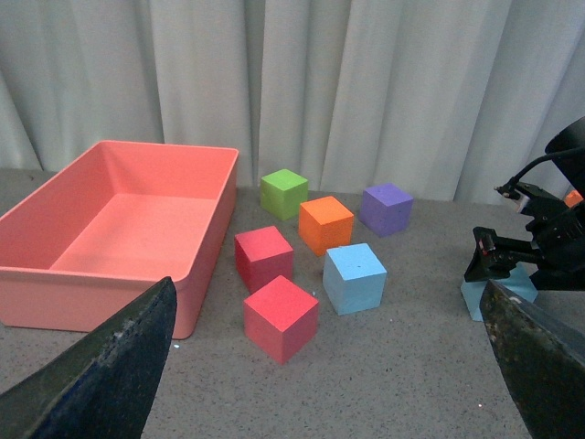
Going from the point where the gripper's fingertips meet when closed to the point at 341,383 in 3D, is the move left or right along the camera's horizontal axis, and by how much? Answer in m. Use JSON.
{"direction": "right", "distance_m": 0.042}

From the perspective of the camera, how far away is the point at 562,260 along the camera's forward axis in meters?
0.359

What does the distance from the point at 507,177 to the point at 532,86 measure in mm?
166

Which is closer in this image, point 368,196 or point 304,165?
point 368,196

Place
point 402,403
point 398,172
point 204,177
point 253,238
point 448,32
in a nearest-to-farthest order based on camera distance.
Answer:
1. point 402,403
2. point 253,238
3. point 448,32
4. point 204,177
5. point 398,172

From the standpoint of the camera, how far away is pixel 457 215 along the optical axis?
68.2 cm

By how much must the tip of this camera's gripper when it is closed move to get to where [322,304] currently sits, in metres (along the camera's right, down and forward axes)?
(0.029, 0.085, 0.375)

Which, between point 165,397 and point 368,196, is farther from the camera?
point 368,196

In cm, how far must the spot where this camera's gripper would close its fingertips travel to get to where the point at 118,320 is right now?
5.3

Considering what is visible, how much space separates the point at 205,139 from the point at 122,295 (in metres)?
0.403

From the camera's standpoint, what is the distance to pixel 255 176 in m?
0.738

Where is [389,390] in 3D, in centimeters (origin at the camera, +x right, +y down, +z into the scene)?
(10.3, 17.3, 38.0)

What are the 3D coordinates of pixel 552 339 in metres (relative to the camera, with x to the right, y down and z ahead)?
(0.054, 0.024, 0.075)

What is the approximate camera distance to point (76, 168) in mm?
563

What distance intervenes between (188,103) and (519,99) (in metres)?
0.579

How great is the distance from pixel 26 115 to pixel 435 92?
0.767 m

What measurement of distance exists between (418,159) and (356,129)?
13.6 cm

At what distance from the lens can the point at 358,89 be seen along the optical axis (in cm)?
61.0

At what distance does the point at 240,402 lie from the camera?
0.360 metres

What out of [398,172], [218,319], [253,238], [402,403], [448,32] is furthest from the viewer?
[398,172]

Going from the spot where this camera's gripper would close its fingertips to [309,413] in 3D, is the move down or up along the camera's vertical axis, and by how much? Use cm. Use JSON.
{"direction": "down", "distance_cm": 16.6}

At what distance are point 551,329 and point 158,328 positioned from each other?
0.088 meters

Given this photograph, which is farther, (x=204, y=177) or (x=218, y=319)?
(x=204, y=177)

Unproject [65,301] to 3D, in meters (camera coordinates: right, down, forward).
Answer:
(-0.240, 0.081, 0.384)

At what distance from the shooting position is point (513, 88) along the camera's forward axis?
0.614 meters

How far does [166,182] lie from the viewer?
668mm

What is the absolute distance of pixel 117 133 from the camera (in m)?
0.687
